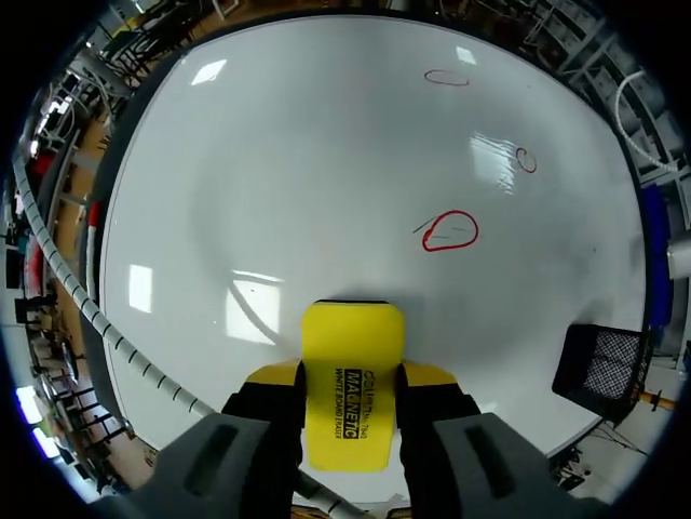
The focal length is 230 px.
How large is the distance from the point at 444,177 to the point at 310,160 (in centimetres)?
9.7

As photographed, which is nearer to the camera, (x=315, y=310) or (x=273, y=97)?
(x=315, y=310)

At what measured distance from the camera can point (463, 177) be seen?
5.76 inches

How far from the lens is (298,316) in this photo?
5.55 inches

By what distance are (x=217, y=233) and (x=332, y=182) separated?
0.298 ft

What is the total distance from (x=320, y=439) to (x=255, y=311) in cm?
9.1

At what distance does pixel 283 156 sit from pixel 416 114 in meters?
0.111

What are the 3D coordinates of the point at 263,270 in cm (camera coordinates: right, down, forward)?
(-5.8, 0.4, 14.3)

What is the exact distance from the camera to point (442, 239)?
0.143 m

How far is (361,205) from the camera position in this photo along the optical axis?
0.145m

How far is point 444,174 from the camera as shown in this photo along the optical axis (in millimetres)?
146

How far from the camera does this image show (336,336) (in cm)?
10.0

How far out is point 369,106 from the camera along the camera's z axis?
5.95 inches

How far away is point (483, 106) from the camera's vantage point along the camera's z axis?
0.498 ft

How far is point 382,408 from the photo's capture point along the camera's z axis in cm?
9.6

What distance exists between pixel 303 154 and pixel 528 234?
187mm

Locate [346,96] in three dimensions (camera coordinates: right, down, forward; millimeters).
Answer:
(-4, -140, 152)

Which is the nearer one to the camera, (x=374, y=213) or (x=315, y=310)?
(x=315, y=310)

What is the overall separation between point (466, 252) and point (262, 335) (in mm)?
150

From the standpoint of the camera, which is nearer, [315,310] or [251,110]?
[315,310]

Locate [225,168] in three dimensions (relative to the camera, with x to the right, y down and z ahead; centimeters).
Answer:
(-10.0, -7.6, 14.9)
